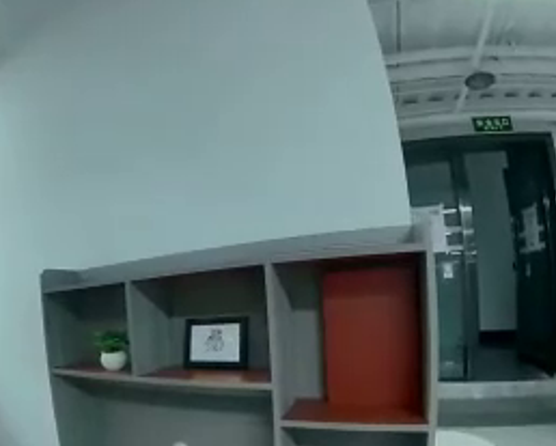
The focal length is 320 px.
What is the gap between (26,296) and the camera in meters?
0.915

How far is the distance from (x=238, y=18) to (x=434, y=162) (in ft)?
9.952

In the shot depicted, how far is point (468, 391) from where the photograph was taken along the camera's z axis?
2679 mm

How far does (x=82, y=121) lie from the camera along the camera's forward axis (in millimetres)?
952

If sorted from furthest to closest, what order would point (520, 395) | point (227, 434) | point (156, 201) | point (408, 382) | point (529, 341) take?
point (529, 341), point (520, 395), point (156, 201), point (227, 434), point (408, 382)

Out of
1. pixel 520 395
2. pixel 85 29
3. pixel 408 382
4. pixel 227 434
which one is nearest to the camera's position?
pixel 408 382

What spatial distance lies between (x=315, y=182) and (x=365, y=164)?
0.347 ft

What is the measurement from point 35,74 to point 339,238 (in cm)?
135.9

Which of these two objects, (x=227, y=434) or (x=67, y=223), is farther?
(x=67, y=223)

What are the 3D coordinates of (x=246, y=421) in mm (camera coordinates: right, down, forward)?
(-62, 438, 629)

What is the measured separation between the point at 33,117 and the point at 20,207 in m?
0.358

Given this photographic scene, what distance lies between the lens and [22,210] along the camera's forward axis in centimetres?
99.2

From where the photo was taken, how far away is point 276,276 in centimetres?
56.6

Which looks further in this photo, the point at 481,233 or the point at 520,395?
the point at 481,233

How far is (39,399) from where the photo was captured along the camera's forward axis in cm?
82.9

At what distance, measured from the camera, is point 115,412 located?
720mm

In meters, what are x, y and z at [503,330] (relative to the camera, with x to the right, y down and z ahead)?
(2.511, 1.029, 3.133)

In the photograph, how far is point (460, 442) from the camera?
139.5 cm

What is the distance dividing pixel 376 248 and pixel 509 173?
3899mm

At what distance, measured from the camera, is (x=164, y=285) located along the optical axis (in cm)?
73.3

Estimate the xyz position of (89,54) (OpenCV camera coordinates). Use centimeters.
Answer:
(-61.8, -61.7, 101.4)

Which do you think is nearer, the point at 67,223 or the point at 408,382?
the point at 408,382

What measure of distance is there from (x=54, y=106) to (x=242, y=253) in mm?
930
